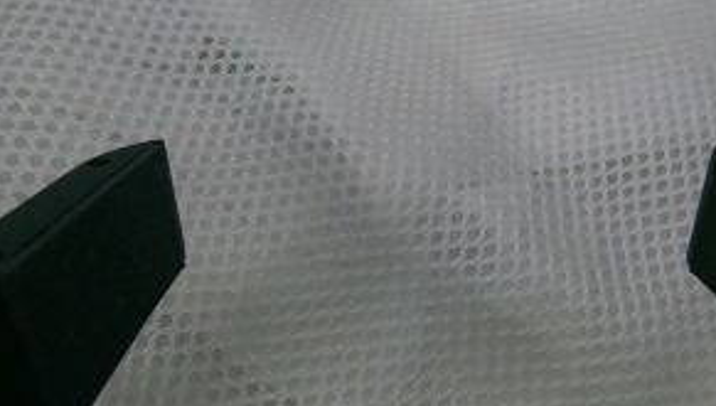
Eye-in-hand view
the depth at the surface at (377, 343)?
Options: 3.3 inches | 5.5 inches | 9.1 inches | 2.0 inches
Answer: 5.5 inches
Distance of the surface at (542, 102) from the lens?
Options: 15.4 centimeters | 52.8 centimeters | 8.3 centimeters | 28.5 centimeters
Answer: 15.4 centimeters
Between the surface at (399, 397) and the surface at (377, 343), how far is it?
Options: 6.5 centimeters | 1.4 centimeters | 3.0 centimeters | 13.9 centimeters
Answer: 1.4 centimeters
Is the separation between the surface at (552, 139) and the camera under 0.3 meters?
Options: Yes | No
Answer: Yes
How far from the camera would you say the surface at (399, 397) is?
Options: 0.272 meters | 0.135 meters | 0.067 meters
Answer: 0.135 meters
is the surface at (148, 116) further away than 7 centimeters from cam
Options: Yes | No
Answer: Yes
